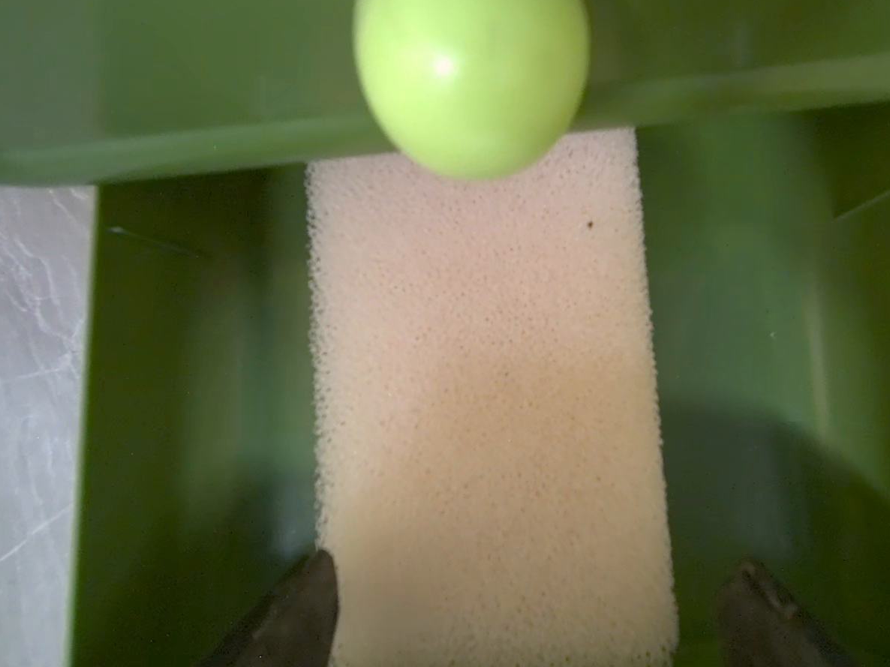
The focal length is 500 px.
Measured sideways from the fingers, the position of the pale peach foam block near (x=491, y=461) is 0.2 inches to the left.
In the gripper's frame, the pale peach foam block sits relative to its pointing line, up or down, at 0.6 inches up.
The remaining forward travel before the fingers are even with the pale peach foam block is 0.6 inches.
